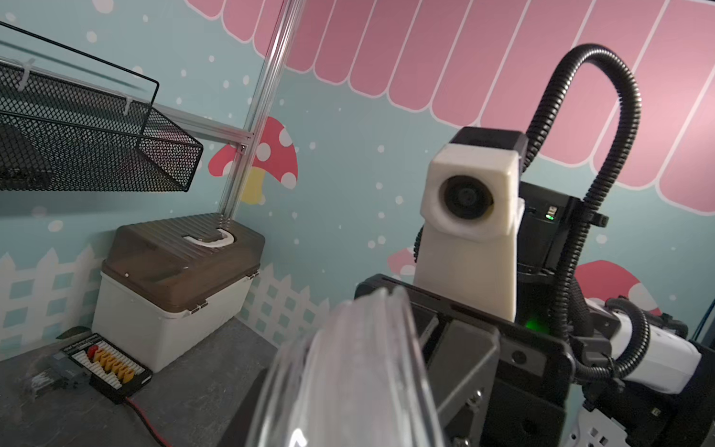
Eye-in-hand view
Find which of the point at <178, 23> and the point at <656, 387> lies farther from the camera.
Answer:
The point at <178, 23>
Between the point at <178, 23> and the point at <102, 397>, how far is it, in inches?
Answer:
~24.7 in
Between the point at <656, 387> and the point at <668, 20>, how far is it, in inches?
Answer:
~23.1 in
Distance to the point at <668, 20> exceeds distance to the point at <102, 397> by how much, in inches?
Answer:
~3.4 in
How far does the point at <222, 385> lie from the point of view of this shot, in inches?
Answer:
~24.9 in
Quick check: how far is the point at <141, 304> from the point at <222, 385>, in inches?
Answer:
~8.5 in
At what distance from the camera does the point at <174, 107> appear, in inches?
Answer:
~24.5 in
